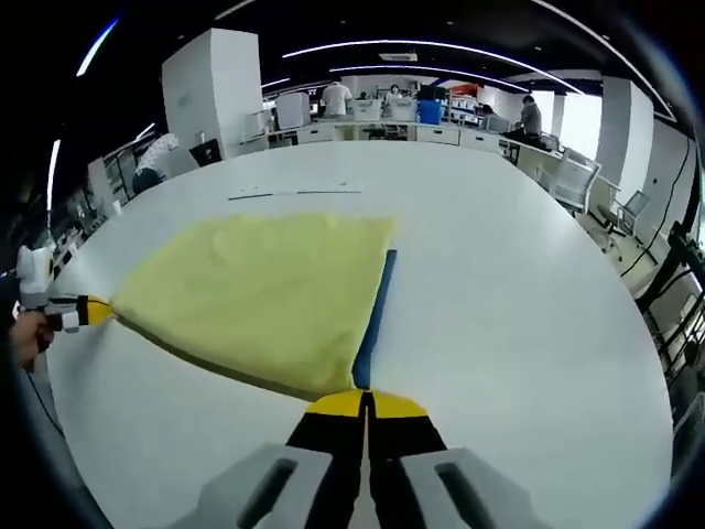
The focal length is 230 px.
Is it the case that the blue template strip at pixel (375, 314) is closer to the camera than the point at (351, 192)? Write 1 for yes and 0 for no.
1
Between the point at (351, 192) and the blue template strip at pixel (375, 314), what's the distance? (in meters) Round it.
roughly 0.26 m
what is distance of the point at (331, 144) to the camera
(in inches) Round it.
I'd estimate 30 in.
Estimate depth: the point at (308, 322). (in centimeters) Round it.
Looks like 16 cm.
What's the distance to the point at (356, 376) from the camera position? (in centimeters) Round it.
I'd say 14 cm.
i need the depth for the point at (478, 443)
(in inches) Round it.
4 in from the camera.
